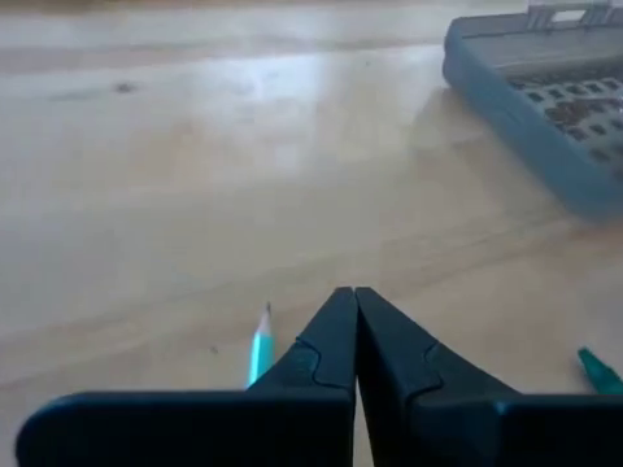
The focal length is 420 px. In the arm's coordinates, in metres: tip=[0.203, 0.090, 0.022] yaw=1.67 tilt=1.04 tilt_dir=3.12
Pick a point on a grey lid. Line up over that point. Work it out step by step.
Grey lid: at (583, 97)
Going straight down, the gripper lands at: (331, 361)
Error right in the image ~ 0.160 m
Error up in the image ~ 0.175 m
Image right, in the arm's axes = (cos(yaw), sin(yaw)) = (cos(1.67), sin(1.67)) = (-0.099, 0.995)
Image up, in the arm's axes = (-sin(yaw), cos(yaw)) = (-0.995, -0.099)
Move = error right * image right + error up * image up = 0.160 * (-0.099, 0.995) + 0.175 * (-0.995, -0.099) = (-0.190, 0.142) m
Target = tip + move = (0.203, 0.090) + (-0.190, 0.142) = (0.013, 0.232) m
Length of the move = sqrt((-0.190)**2 + 0.142**2) = 0.237 m
Lined up to begin with (within 0.02 m)? 0.237 >= 0.02, so no
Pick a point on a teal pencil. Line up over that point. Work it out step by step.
Teal pencil: at (258, 353)
Going straight down, the gripper lands at: (331, 361)
Error right in the image ~ -0.023 m
Error up in the image ~ 0.001 m
Image right, in the arm's axes = (cos(yaw), sin(yaw)) = (cos(1.67), sin(1.67)) = (-0.099, 0.995)
Image up, in the arm's axes = (-sin(yaw), cos(yaw)) = (-0.995, -0.099)
Move = error right * image right + error up * image up = -0.023 * (-0.099, 0.995) + 0.001 * (-0.995, -0.099) = (0.001, -0.023) m
Target = tip + move = (0.203, 0.090) + (0.001, -0.023) = (0.204, 0.067) m
Length of the move = sqrt(0.001**2 + (-0.023)**2) = 0.023 m
Lined up to begin with (within 0.02 m)? 0.023 >= 0.02, so no
